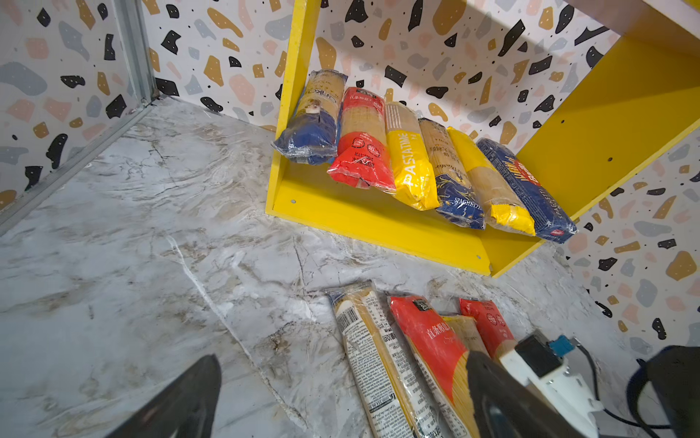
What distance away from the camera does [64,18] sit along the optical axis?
37.2 centimetres

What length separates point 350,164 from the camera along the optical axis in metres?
0.306

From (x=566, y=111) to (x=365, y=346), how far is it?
1.821 ft

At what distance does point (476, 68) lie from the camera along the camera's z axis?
551 mm

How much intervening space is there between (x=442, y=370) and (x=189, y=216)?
410 mm

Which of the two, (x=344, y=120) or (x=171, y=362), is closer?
(x=171, y=362)

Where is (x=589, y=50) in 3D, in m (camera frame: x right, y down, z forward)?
(0.524, -0.364, 0.528)

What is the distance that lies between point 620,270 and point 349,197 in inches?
29.55

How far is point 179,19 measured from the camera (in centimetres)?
48.0

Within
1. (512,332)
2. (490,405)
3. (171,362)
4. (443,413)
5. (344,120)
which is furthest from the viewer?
(512,332)

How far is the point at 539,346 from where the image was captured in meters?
0.254

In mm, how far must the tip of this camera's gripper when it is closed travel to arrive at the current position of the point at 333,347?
261

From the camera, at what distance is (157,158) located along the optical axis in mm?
430

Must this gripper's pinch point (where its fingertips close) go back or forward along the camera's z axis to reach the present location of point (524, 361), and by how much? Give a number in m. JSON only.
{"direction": "forward", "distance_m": 0.155}

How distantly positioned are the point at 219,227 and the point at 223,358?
18.6cm

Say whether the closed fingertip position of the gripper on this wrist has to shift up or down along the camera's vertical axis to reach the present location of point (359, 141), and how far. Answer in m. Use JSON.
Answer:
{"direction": "up", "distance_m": 0.160}

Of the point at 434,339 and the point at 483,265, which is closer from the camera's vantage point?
the point at 434,339

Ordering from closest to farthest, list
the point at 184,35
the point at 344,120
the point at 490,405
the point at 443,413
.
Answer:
the point at 490,405 → the point at 443,413 → the point at 344,120 → the point at 184,35

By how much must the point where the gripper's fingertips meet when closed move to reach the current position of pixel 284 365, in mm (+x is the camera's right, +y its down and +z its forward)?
(-74, 103, 206)

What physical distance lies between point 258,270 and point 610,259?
91.3cm

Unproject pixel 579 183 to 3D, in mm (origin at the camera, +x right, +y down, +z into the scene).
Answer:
(399, -76, 419)

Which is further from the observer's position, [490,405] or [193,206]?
[193,206]

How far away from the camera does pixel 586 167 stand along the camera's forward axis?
41.5cm

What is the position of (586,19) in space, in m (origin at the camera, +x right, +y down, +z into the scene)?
(0.482, -0.396, 0.493)

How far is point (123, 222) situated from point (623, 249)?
3.599ft

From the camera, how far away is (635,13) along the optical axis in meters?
0.303

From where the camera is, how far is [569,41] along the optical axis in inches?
20.38
